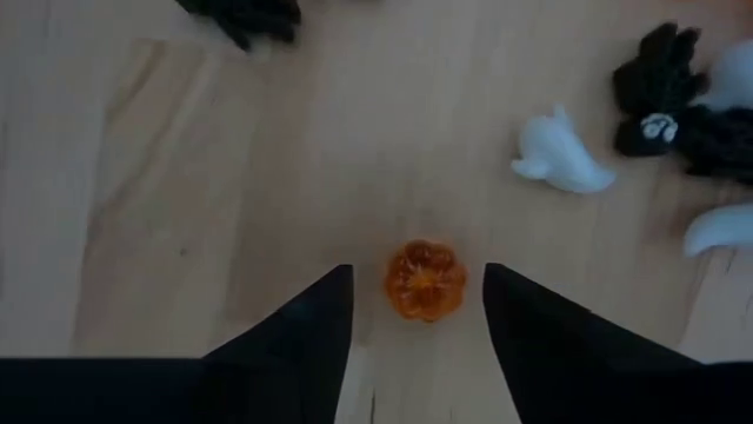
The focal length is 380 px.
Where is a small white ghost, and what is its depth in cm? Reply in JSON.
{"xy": [558, 160], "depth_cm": 10.4}
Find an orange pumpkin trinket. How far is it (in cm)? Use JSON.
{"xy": [425, 283], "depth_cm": 10.8}
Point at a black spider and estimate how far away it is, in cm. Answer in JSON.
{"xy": [247, 18], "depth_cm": 10.3}
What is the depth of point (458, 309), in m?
0.116
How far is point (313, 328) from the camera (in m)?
0.069
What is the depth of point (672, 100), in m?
0.102
